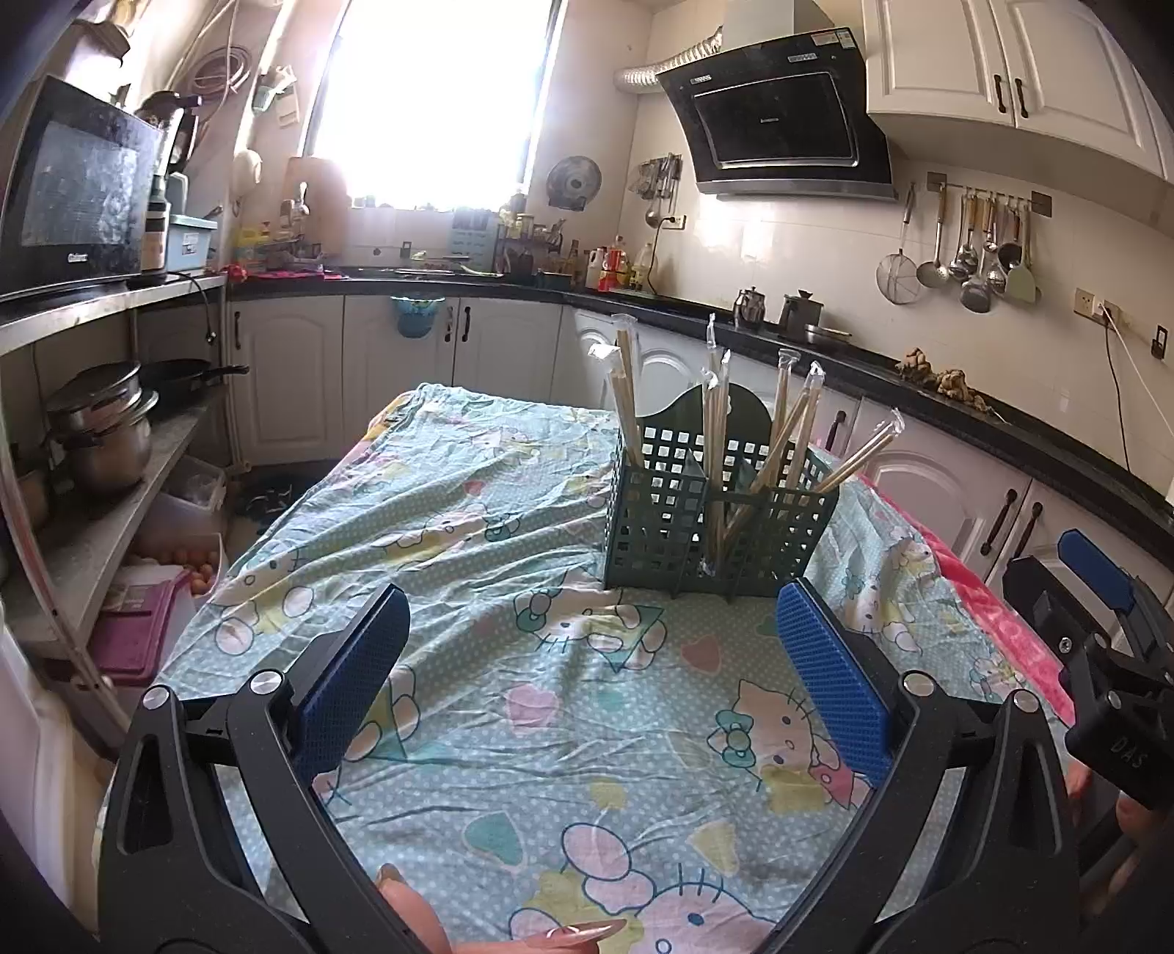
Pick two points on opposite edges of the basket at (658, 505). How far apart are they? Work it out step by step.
Physical size ≈ 17.4 cm
Opposite edges: (715, 593), (734, 385)
Size in the image = √((734 − 715)² + (593 − 385)²) = 209 px
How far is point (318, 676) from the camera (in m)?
0.066
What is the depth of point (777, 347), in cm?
90.2
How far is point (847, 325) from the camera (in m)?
1.252
